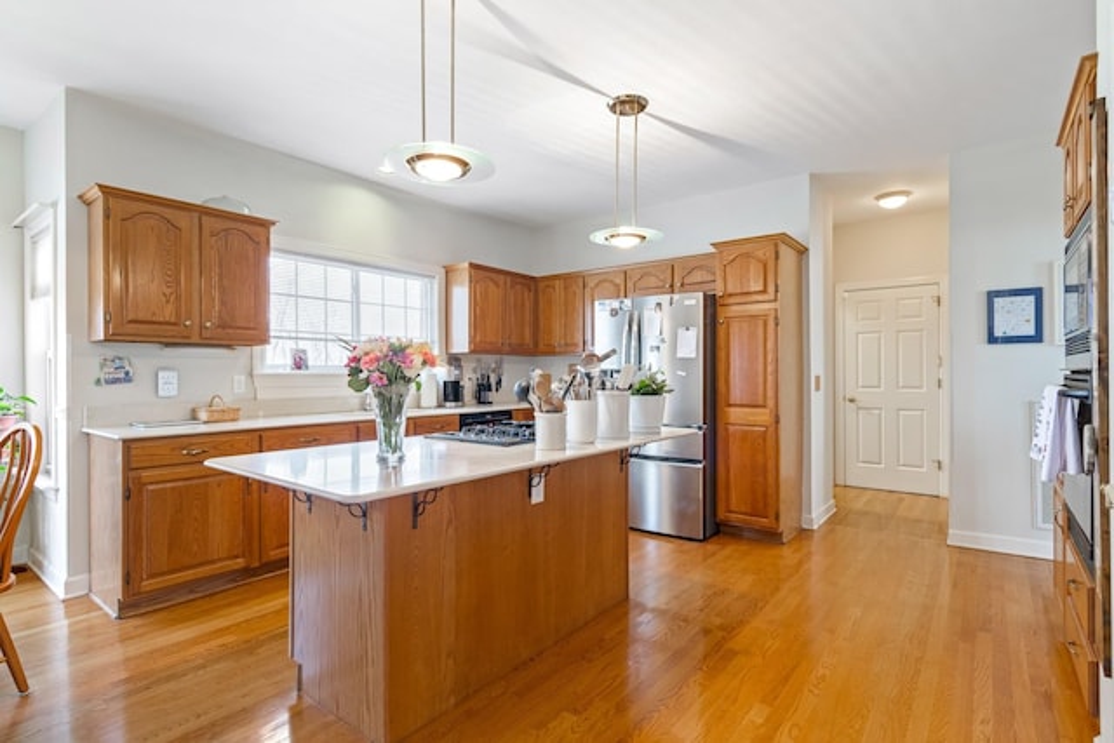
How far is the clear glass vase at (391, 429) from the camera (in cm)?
209.2
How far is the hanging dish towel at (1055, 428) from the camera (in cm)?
206.4
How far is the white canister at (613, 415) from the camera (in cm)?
260.0
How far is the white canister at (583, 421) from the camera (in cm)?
245.3
